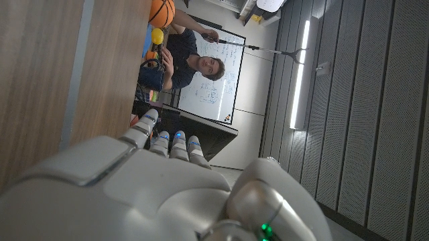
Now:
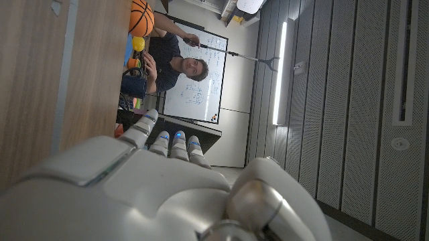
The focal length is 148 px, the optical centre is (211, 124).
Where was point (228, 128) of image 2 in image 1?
[241, 130]
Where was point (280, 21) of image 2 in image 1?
[302, 20]
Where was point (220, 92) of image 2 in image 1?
[235, 92]
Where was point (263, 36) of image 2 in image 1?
[283, 36]
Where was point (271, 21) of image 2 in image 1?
[292, 20]
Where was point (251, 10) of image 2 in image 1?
[271, 8]
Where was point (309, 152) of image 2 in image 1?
[330, 160]
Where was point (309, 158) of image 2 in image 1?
[330, 167]
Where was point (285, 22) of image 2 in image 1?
[308, 21]
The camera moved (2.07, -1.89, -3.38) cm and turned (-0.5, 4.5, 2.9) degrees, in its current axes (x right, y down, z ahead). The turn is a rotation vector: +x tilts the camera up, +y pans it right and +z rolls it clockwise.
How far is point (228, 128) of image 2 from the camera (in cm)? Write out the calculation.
In image 1: (241, 130)
Lens distortion: small
Without the rotation = (241, 130) rotated by (0.5, -4.5, -2.9) degrees = (229, 127)
Parallax in x = 229 - 228 = 1 px, too small to triangulate
Depth ≈ 240.7 cm
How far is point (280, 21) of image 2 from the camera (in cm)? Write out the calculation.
In image 1: (302, 20)
Lens distortion: small, but non-square pixels can throw off triangulation
Depth ≈ 205.9 cm
